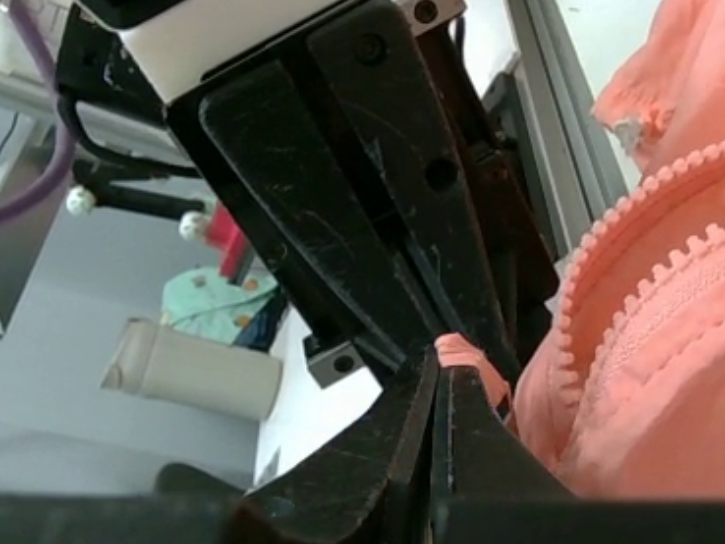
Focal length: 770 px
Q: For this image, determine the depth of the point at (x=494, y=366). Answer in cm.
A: 16.7 centimeters.
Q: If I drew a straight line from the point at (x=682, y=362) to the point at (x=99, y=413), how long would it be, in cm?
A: 263.7 centimeters.
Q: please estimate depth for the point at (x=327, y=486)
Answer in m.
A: 0.083 meters.
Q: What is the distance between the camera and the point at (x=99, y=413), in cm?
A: 258.4 centimeters.
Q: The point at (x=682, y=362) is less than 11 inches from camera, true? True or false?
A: True.
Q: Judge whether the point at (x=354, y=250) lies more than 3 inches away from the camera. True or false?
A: True.
